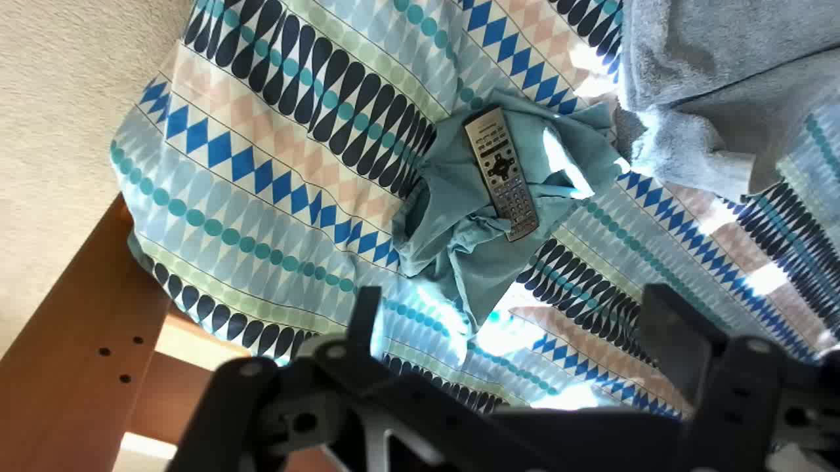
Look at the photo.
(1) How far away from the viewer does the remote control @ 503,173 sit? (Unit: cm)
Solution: Approx. 62.3 centimetres
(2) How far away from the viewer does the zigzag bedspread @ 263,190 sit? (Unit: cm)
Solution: Approx. 50.9 centimetres
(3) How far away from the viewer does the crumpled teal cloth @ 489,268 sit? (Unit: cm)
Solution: Approx. 67.1 centimetres
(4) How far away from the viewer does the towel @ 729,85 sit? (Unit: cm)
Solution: Approx. 64.1 centimetres
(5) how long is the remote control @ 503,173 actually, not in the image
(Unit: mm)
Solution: Approx. 181 millimetres
